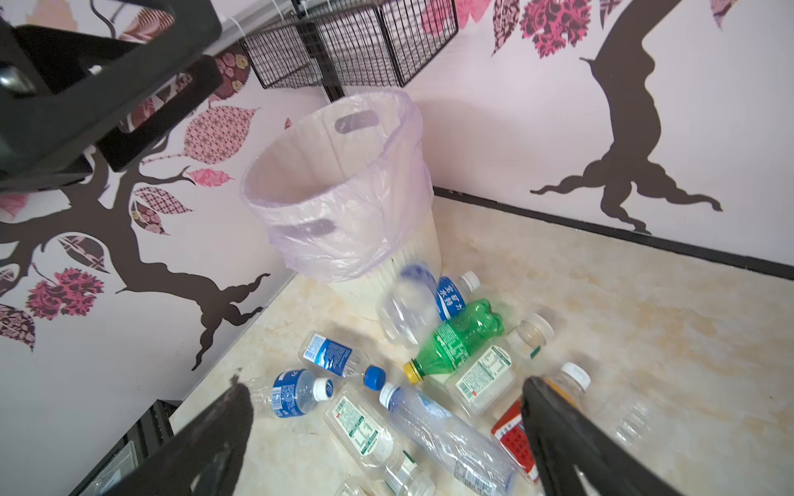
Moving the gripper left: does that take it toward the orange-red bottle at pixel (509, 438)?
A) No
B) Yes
A
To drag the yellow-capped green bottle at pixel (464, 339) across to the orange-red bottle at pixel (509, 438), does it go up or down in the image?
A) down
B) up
A
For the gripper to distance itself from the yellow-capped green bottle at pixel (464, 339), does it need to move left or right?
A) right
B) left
B
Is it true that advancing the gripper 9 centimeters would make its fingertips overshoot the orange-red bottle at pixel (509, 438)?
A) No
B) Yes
A
